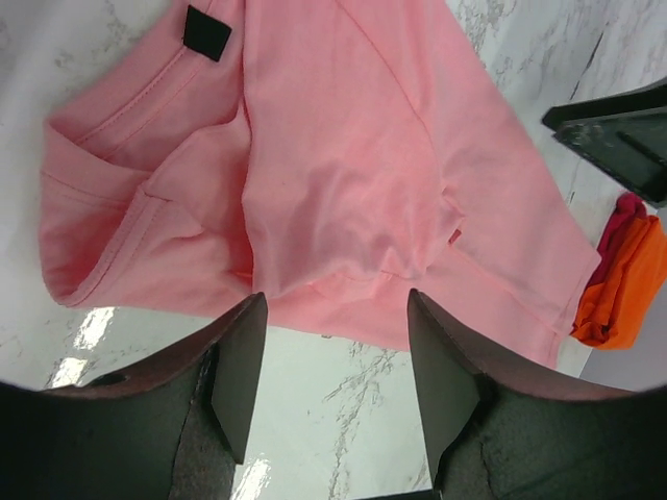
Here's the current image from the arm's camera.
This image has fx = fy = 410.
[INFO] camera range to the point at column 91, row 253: 6.4 inches.
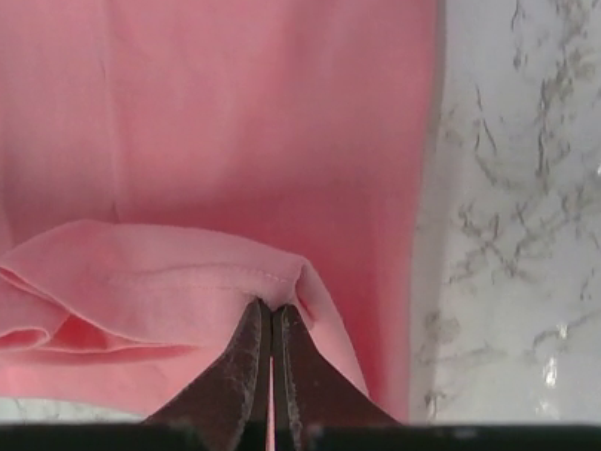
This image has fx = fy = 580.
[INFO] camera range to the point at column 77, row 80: 9.1 inches.
